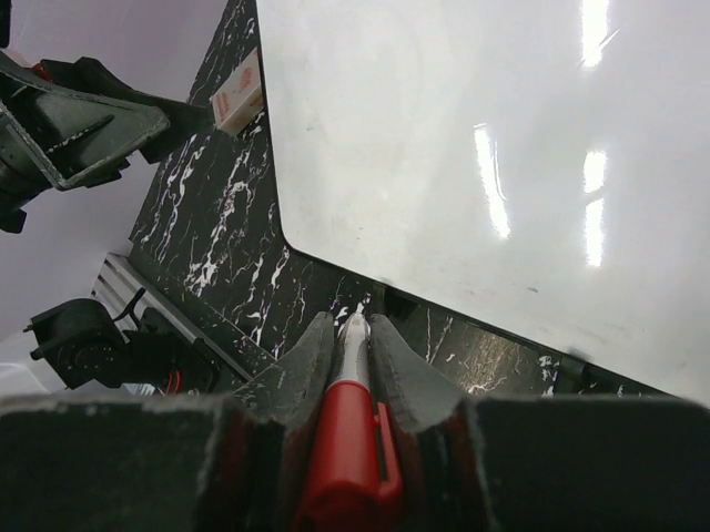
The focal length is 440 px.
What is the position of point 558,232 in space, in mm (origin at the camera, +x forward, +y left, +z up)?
(238, -109, 21)

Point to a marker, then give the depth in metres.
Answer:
[353,444], 0.073 metres

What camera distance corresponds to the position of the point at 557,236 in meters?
0.239

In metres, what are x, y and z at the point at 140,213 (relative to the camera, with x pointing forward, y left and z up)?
(0.718, 0.365, 0.096)

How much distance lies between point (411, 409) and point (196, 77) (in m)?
0.774

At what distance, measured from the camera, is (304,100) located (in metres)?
0.351

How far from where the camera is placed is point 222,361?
0.497 meters

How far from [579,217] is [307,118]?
0.225 metres

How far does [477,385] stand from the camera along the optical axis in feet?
1.042

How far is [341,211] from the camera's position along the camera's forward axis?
364mm

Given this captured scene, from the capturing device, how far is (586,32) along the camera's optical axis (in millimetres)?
197

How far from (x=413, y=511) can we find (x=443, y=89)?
9.72 inches

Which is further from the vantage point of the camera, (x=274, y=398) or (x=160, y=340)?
(x=160, y=340)

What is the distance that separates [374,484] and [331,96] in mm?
310

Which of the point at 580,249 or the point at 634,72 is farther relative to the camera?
the point at 580,249

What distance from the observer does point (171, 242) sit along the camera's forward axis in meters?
0.635

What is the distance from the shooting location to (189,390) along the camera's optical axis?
51.0 cm

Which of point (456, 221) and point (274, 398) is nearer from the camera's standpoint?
point (274, 398)
